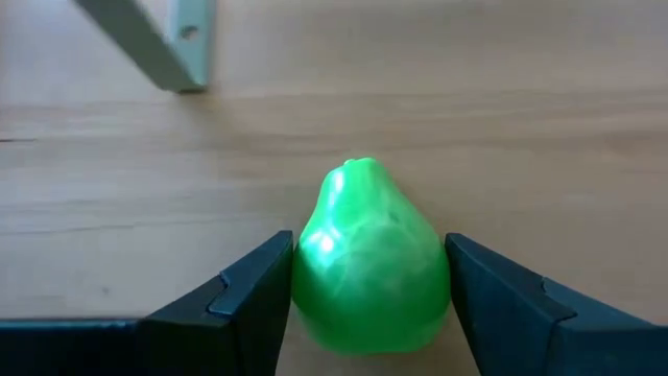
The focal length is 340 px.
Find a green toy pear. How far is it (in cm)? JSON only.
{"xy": [370, 267], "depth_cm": 8.5}
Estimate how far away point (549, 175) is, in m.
0.116
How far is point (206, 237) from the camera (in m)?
0.112
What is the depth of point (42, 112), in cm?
12.3
